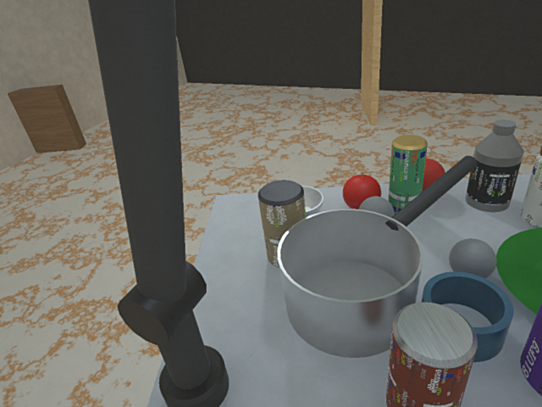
[request] At what distance from the camera does the point at (334, 199) appear? Tell me briefly.
[reply] Around 72.2 centimetres.
[request] Are the camera and the can seen at (406, 170) less than 41 centimetres apart? Write 1 for yes and 0 for no.
[reply] 0
[request] The ball seen at (472, 258) — depth? Tell me briefly.
[reply] Roughly 48.5 centimetres.
[request] Tell me: the point at (434, 175) or the point at (370, 214), which is nearer the camera? Answer in a sentence.
[reply] The point at (370, 214) is nearer the lens.
[request] Determine whether the point at (331, 228) is positioned farther from the camera than the point at (533, 403). Write 1 for yes and 0 for no.
[reply] 1
[request] distance camera the point at (518, 326)
Tell me briefly.
[reply] 44.8 centimetres from the camera.
